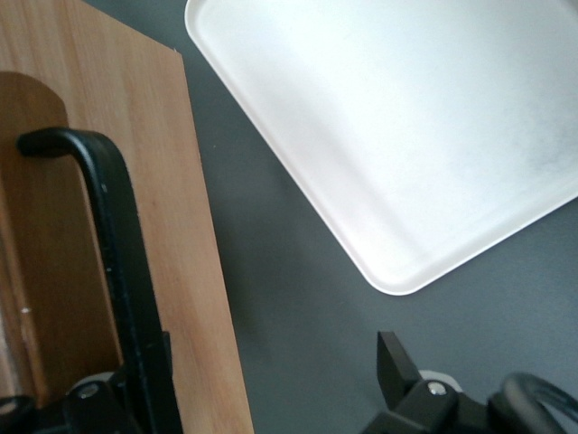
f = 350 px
[request] Checking: how far is the handle @ column 122, row 272 from my camera right now in cm?
[reply] about 10.7cm
[request] How much is the distance from pixel column 399, row 183 to pixel column 207, row 160 in cm?
[reply] about 20.8cm
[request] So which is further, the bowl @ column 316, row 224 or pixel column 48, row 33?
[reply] I can't see the bowl here.
[request] the depth at pixel column 407, row 336 in cm?
[reply] about 34.0cm
